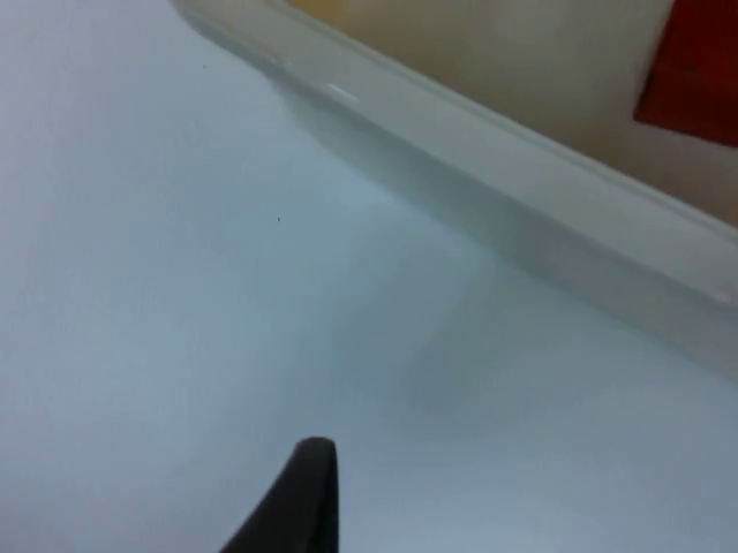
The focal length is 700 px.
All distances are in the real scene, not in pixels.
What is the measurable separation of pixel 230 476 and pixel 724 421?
21.8cm

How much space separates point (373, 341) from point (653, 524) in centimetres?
14.2

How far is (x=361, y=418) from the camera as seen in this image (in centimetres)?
32.5

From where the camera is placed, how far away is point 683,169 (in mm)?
307

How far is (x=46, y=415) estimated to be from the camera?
356 millimetres

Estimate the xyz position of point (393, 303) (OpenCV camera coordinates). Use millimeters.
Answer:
(13, 3, 336)

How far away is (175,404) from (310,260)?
9.7 centimetres

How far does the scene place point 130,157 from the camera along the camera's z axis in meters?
0.387

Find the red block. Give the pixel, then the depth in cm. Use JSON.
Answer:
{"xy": [693, 69], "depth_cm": 27.7}

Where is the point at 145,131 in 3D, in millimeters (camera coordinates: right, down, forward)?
(-122, -91, 389)

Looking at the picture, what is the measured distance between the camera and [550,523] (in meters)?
0.297

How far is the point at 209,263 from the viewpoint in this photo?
0.362 m

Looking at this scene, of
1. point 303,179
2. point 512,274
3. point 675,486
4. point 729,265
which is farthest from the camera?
point 303,179

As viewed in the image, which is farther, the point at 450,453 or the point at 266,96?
the point at 266,96

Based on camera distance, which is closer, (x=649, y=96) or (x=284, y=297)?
(x=649, y=96)

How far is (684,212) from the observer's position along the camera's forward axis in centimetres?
19.0

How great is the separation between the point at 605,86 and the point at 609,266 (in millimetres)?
123

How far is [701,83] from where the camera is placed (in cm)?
27.7
